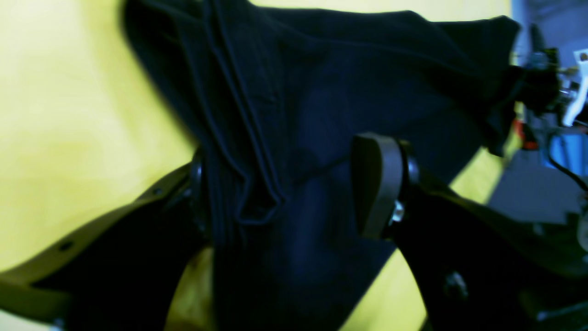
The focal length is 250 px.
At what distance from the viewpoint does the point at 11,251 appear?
91 mm

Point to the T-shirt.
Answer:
[321, 92]
